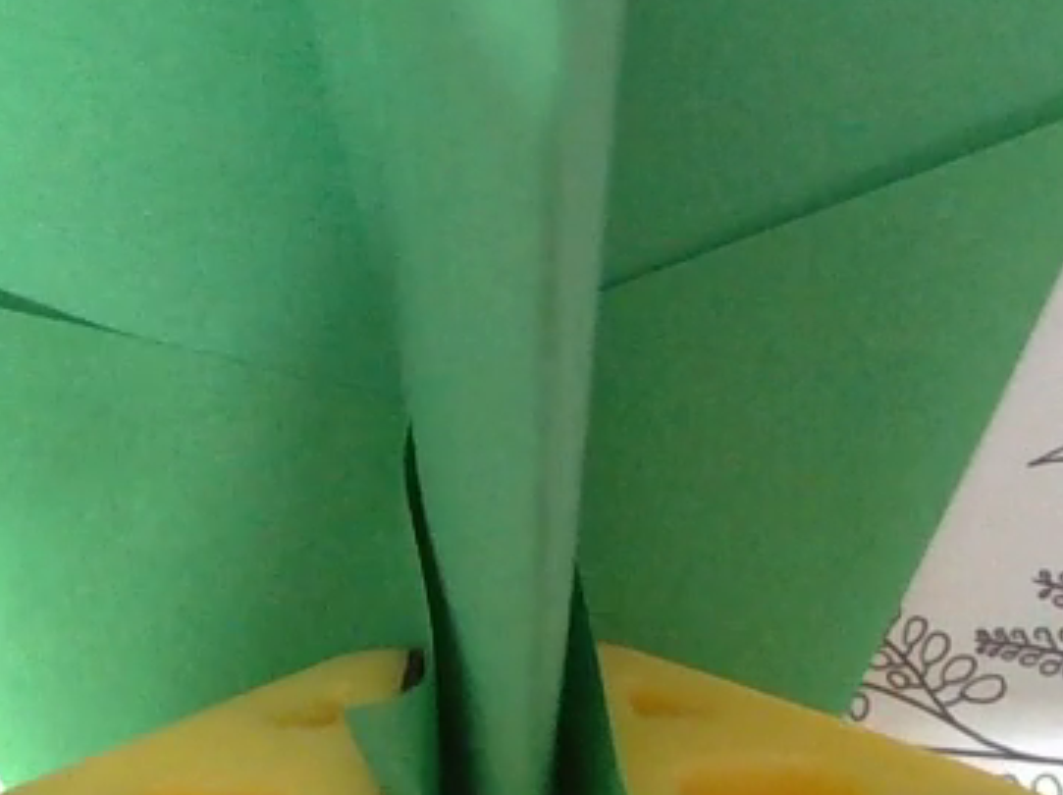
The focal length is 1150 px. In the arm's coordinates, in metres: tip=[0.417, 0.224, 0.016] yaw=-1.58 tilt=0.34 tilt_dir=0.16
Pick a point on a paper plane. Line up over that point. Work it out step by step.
Paper plane: at (107, 86)
Going straight down, the gripper lands at: (485, 699)
Offset right in the image ≈ -0.027 m
Offset up in the image ≈ 0.049 m
Image right, in the arm's axes = (cos(yaw), sin(yaw)) = (cos(-1.58), sin(-1.58)) = (-0.009, -1.000)
Image up, in the arm's axes = (-sin(yaw), cos(yaw)) = (1.000, -0.009)
Move = offset right × image right + offset up × image up = -0.027 × (-0.009, -1.000) + 0.049 × (1.000, -0.009) = (0.049, 0.027) m
New position = tip + move = (0.417, 0.224) + (0.049, 0.027) = (0.466, 0.251) m
Distance to move = √(0.049² + 0.027²) = 0.056 m
Lined up already (within 0.02 m)? 0.056 ≥ 0.02, so no
